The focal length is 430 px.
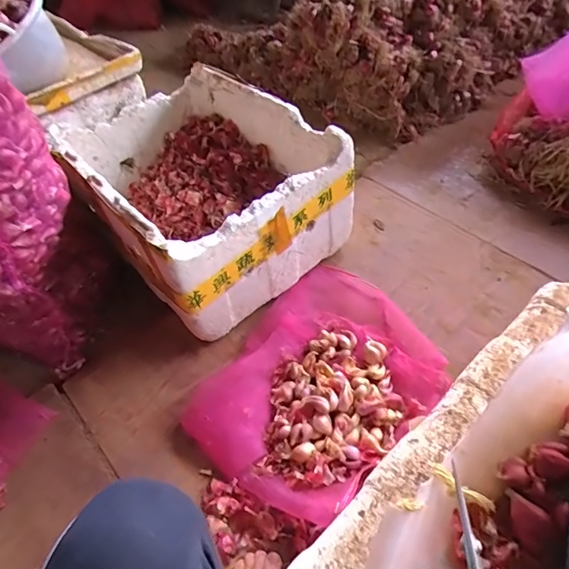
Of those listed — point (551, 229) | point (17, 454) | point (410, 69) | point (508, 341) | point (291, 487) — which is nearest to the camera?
point (508, 341)

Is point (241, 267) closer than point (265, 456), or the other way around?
point (265, 456)

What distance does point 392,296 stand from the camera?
0.947 meters

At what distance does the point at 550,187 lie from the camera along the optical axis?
1049 millimetres

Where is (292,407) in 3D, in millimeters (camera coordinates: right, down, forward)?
(14, 220, 774)

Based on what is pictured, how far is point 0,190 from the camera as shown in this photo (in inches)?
26.08

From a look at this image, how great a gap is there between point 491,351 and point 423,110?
0.977 meters

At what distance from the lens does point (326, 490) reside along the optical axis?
671mm

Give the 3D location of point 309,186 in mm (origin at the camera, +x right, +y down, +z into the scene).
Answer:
(48, -185, 820)

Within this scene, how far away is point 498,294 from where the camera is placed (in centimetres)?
92.6

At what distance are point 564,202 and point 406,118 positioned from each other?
48.8 centimetres

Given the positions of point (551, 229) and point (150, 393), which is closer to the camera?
point (150, 393)

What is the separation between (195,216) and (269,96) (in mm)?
313

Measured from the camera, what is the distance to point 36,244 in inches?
30.06

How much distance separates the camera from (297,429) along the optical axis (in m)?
0.732

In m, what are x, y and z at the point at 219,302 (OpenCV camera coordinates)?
(-0.123, 0.034, 0.821)

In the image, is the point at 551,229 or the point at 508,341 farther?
the point at 551,229

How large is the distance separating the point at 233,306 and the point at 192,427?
9.33 inches

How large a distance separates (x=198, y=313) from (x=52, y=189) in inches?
13.62

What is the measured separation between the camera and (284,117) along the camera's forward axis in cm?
94.1

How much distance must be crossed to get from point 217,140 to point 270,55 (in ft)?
1.870

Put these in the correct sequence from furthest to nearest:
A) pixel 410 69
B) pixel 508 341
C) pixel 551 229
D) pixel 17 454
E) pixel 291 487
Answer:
pixel 410 69
pixel 551 229
pixel 17 454
pixel 291 487
pixel 508 341

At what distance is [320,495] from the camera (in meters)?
0.669
